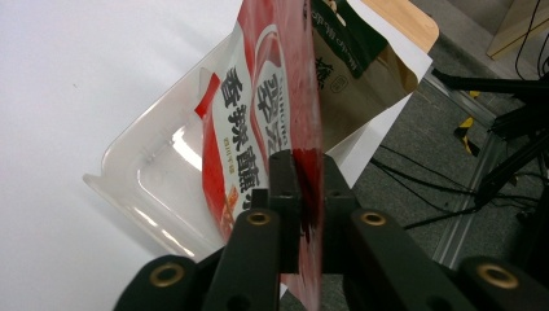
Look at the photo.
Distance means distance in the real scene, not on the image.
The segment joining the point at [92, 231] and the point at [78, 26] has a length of 8.2 inches.
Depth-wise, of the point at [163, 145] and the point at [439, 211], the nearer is the point at [163, 145].
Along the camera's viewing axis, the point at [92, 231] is 9.3 inches out.
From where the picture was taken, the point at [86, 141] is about 10.1 inches away.
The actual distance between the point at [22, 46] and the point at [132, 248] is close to 8.8 inches.
